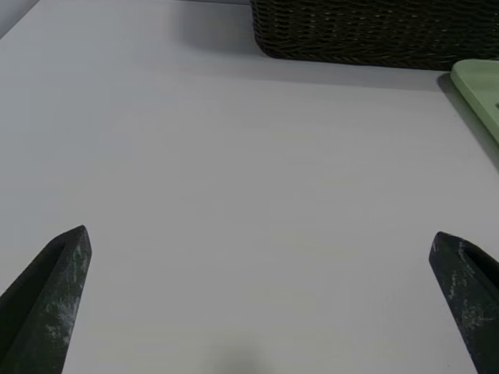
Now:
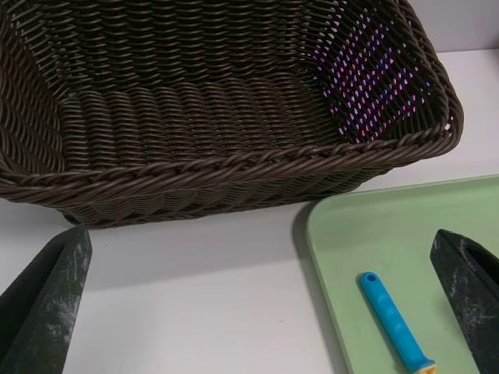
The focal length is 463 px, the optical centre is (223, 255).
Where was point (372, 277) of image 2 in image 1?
out of view
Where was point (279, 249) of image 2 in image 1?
[429, 88]
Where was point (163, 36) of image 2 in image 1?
out of view
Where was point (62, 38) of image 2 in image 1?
out of view
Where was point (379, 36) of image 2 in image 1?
out of view
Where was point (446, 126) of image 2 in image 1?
out of view
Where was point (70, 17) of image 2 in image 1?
out of view
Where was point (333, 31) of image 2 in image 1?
out of view
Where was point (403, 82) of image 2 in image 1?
out of view
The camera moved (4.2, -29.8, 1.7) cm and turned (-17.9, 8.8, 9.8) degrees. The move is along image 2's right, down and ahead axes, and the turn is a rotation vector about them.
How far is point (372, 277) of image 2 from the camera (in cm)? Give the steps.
Match in image 1: out of view, so can't triangulate
Depth by eye ≈ 33.7 cm
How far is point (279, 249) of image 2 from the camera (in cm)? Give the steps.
Match in image 1: (429, 88)
Lens distortion: small
Without the rotation = (429, 88) rotated by (17.9, -8.8, -9.8) degrees = (331, -121)
Parallax in y = -121 - 249 = -370 px
Pixels from centre = -121 - 255 = -376 px
Depth = (focal length · move down - pixels from centre · move ahead) / parallax = (463 · (-29.8) - (-376) · 1.7) / (-370) = (-13797.4 - (-639.2)) / (-370) = -13158.2 / (-370) = 35.6 cm
